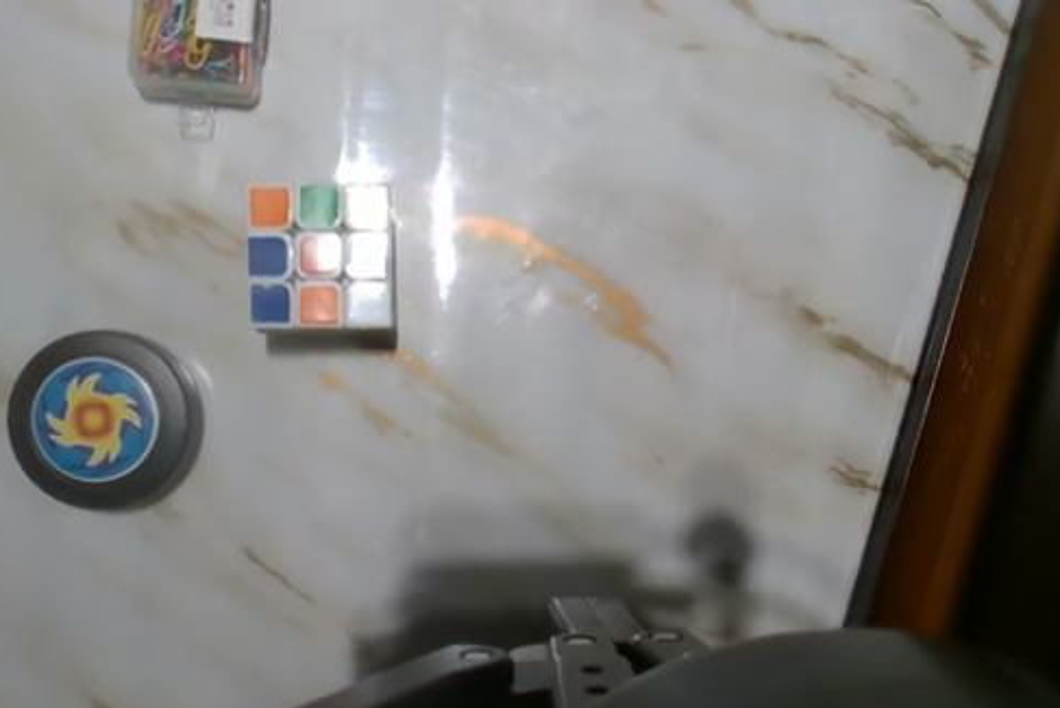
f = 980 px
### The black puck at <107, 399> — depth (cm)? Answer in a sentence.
Seen from the camera, the black puck at <107, 399> lies at a depth of 39.8 cm.

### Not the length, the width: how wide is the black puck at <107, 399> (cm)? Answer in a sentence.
The span of the black puck at <107, 399> from edge to edge is 7.5 cm.

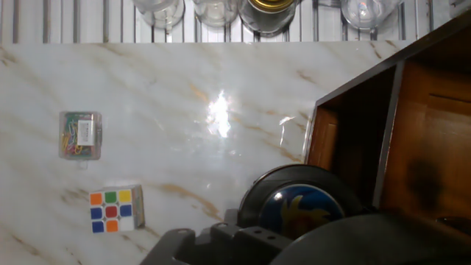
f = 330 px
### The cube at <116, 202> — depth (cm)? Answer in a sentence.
Seen from the camera, the cube at <116, 202> lies at a depth of 43.9 cm.

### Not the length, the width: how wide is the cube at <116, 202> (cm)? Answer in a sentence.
The span of the cube at <116, 202> from edge to edge is 6.9 cm.

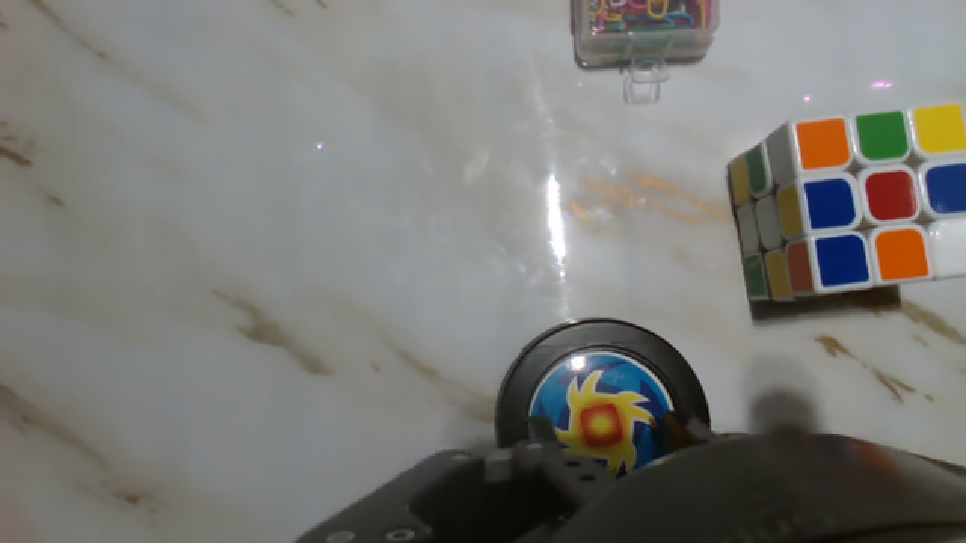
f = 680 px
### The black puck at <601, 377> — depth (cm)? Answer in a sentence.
Seen from the camera, the black puck at <601, 377> lies at a depth of 23.4 cm.

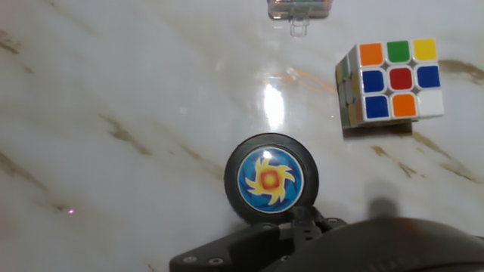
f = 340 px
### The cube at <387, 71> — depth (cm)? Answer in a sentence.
Seen from the camera, the cube at <387, 71> lies at a depth of 23.4 cm.

